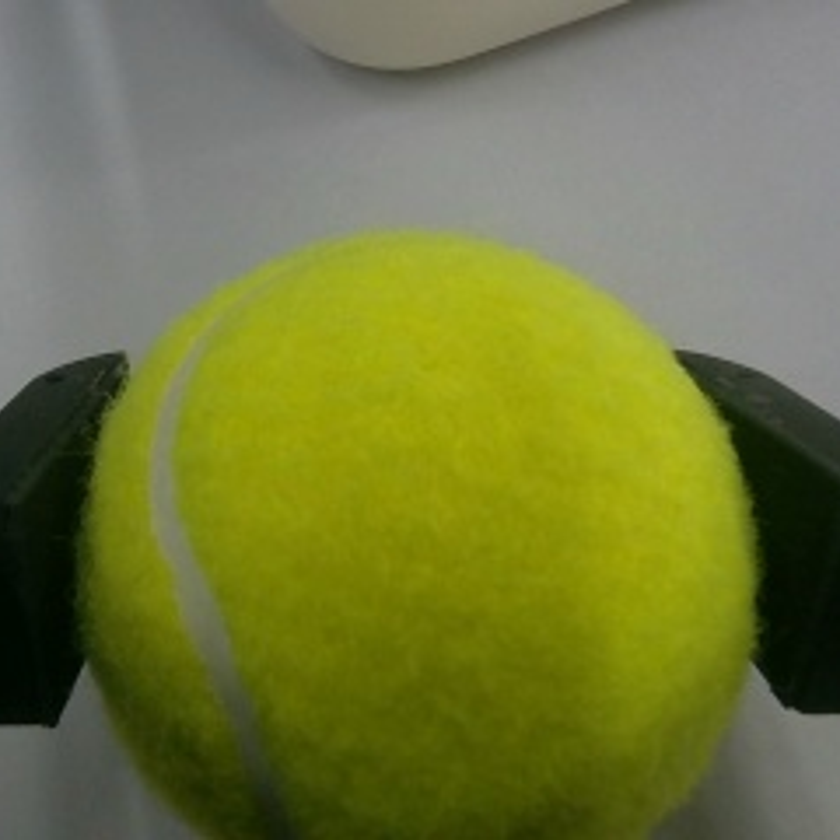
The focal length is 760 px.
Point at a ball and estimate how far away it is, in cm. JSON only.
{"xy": [418, 579], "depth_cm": 6.3}
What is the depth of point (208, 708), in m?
0.06
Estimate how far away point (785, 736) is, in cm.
10.1
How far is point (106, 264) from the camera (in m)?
0.15
